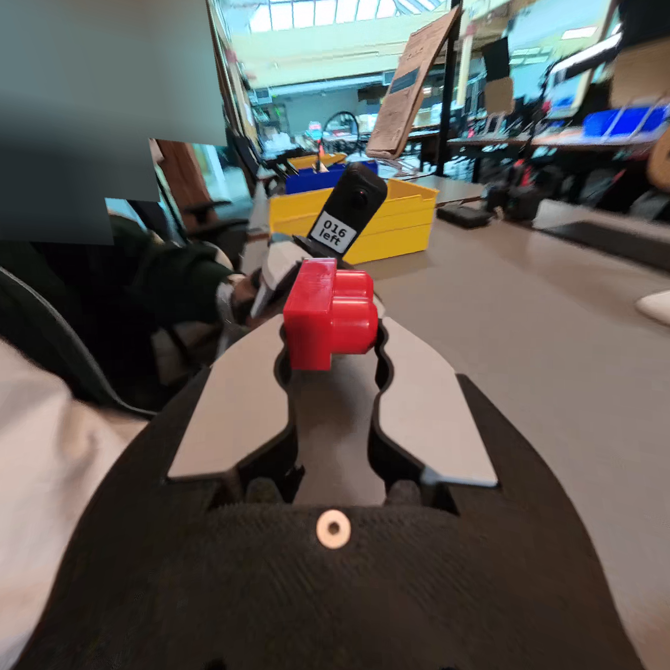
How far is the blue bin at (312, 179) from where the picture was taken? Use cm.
83 centimetres
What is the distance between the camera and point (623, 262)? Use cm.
41 centimetres
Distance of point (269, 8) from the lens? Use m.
4.74 metres
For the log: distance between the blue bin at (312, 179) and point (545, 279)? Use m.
0.68 metres
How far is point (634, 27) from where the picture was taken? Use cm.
125 centimetres
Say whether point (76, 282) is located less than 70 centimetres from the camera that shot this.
Yep
